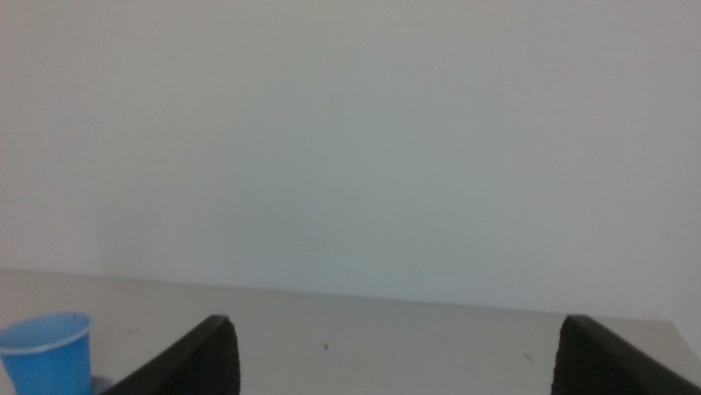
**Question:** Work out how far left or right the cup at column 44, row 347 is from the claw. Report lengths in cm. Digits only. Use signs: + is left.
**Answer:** +25.5

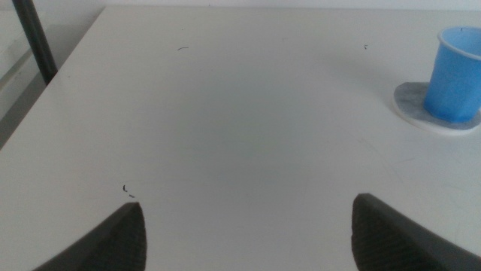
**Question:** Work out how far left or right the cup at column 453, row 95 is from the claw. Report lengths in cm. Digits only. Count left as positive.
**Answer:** -19.3

